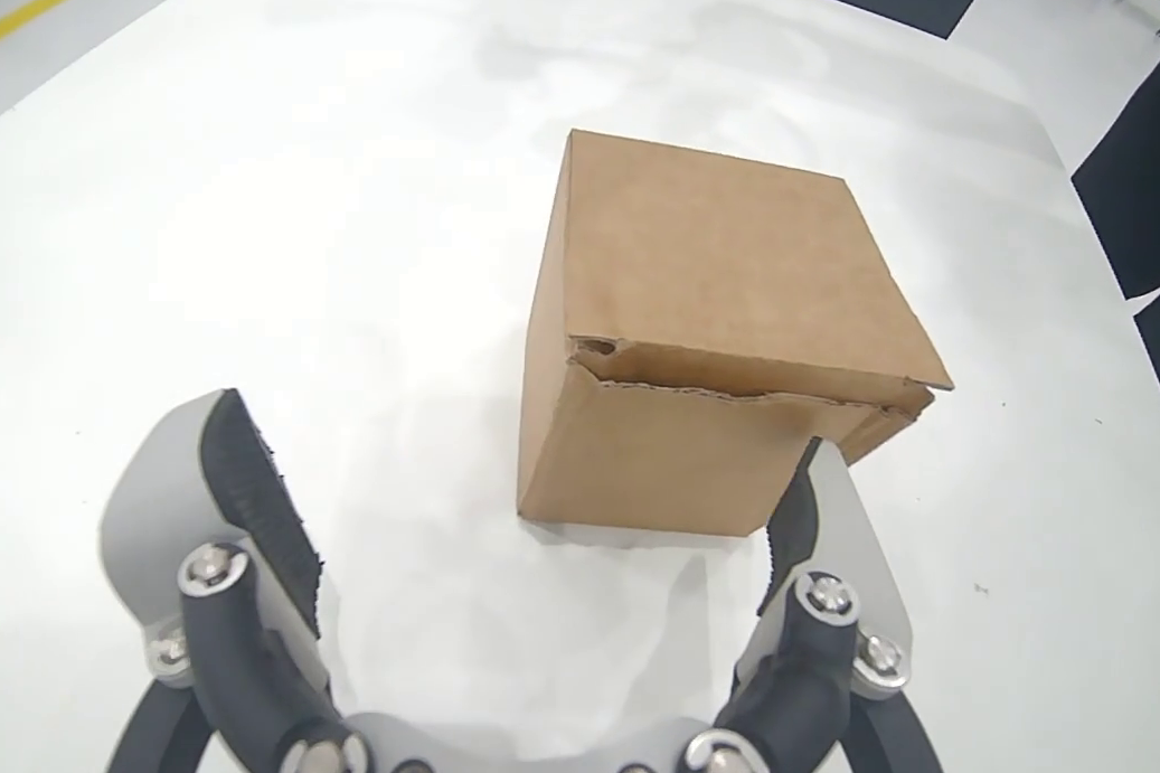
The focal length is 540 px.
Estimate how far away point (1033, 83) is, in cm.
213.7
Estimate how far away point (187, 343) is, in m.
0.193
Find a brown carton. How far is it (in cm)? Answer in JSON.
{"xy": [718, 311], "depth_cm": 11.3}
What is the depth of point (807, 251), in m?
0.129
